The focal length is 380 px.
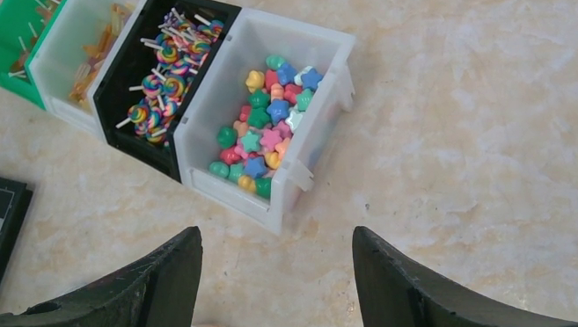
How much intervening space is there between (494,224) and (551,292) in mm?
64

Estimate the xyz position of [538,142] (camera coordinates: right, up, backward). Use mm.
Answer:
(215, 18, -327)

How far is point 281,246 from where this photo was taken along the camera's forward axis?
0.372 meters

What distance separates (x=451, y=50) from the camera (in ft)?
1.236

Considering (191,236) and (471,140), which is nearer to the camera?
(191,236)

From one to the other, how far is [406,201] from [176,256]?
276 millimetres

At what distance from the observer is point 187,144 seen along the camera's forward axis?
0.360 meters

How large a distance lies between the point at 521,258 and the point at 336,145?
0.619 ft

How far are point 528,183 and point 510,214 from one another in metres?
0.031

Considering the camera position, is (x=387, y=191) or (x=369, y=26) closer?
(x=387, y=191)

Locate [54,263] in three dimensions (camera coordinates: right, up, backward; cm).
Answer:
(-28.9, -12.3, -45.7)

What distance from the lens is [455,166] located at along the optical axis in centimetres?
34.3

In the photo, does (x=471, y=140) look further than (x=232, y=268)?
No

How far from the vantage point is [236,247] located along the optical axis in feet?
1.269

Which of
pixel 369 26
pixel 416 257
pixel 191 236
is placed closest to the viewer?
pixel 191 236

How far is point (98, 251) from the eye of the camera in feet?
1.445

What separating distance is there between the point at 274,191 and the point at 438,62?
8.24 inches

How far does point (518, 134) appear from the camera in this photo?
334 millimetres

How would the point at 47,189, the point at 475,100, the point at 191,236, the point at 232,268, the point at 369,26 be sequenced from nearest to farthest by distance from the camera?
the point at 191,236 → the point at 475,100 → the point at 232,268 → the point at 369,26 → the point at 47,189

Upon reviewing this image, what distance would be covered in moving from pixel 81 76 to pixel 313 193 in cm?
34.5

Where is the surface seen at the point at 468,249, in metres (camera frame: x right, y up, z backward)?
(0.152, -0.073, -0.319)

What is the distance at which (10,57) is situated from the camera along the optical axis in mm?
530

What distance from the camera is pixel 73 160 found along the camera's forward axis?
0.495m
